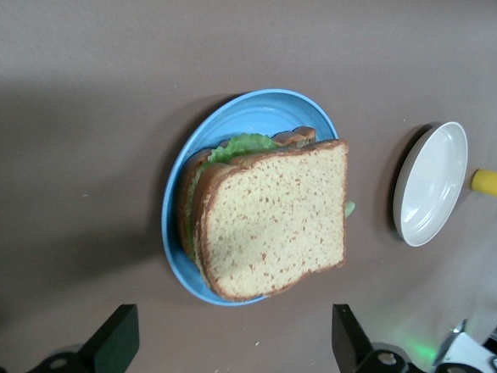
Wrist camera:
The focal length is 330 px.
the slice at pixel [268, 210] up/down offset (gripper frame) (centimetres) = 3.7 up
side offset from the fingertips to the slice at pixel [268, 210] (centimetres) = 1.8 to the right
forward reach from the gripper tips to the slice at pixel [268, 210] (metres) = 0.084
